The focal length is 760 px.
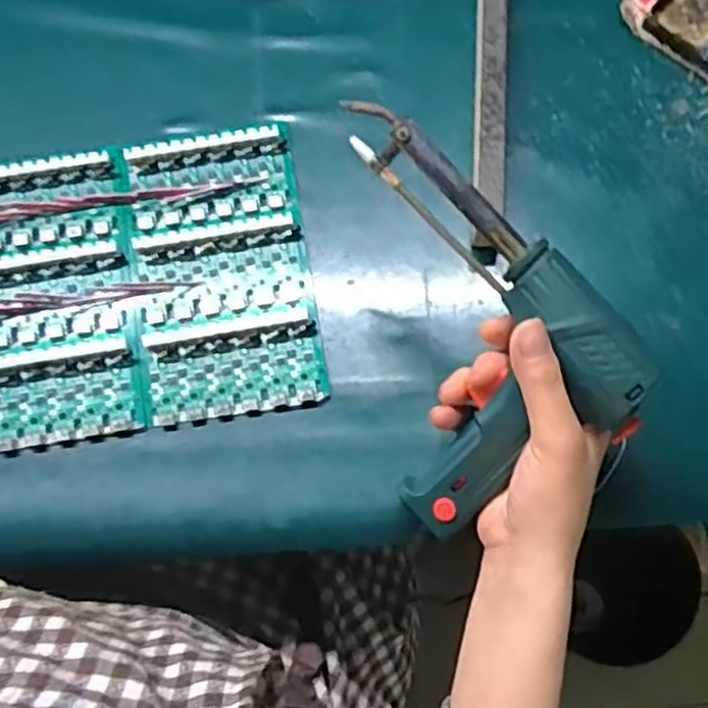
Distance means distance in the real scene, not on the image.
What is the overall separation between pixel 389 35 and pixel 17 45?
0.244 m

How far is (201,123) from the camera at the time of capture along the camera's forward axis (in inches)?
19.93

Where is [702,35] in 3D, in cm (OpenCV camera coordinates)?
(22.5, -20.4, 50.2)

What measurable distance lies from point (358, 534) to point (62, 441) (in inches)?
6.91

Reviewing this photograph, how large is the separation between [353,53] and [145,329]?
0.753ft

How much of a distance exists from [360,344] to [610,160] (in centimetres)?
19.9

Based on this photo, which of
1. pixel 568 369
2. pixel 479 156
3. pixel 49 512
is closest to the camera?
pixel 568 369

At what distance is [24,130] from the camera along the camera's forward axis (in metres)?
0.512

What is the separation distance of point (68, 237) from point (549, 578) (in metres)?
0.344

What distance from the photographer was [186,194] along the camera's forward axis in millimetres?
493

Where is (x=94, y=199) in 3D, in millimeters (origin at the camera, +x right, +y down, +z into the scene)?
(-158, -92, 494)

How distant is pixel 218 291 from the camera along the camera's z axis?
18.49 inches

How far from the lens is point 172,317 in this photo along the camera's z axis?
46.5 centimetres

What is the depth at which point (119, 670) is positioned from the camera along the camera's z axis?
0.939ft

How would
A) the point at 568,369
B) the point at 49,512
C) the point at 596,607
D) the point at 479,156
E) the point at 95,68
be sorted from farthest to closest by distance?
1. the point at 596,607
2. the point at 95,68
3. the point at 479,156
4. the point at 49,512
5. the point at 568,369

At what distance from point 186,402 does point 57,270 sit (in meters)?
0.115

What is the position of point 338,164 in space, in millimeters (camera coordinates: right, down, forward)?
(-9, -119, 504)

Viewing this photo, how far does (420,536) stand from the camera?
40.7cm

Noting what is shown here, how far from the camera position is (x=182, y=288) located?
471 mm

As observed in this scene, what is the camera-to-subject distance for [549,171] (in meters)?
0.492

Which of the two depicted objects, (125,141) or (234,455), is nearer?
(234,455)

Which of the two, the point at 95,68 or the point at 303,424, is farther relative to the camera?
the point at 95,68
